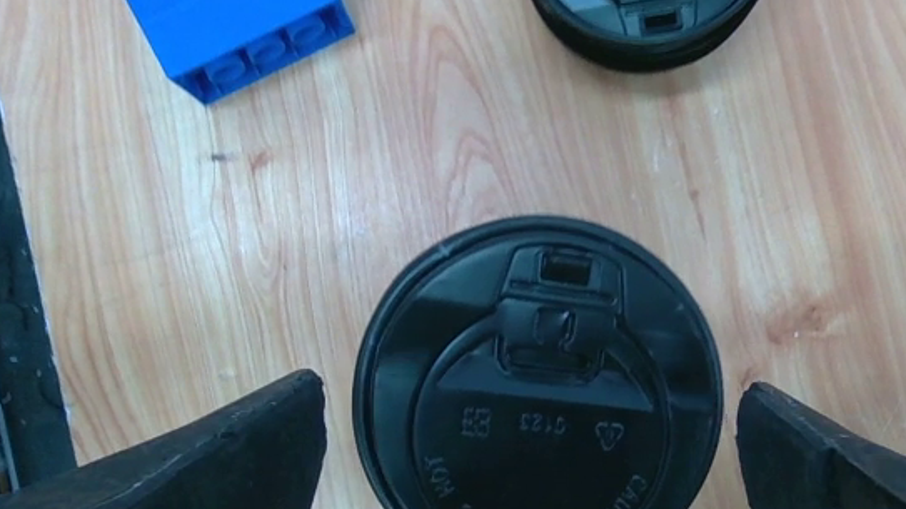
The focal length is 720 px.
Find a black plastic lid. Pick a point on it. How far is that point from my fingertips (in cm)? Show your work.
Where the fingertips would meet: pixel (529, 390), depth ≈ 14.9 cm
Black plastic lid: pixel (538, 383), depth ≈ 16.2 cm
Forward = object depth - fingertip depth = 16.2 - 14.9 = 1.3 cm
Right of the fingertips ≈ 0.1 cm
Down from the fingertips ≈ 0.0 cm
Distance = sqrt(forward^2 + right^2 + down^2) = sqrt(1.3^2 + 0.1^2 + 0.0^2) = 1.3 cm
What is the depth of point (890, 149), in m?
0.296
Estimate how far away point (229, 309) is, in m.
0.269
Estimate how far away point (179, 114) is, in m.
0.268
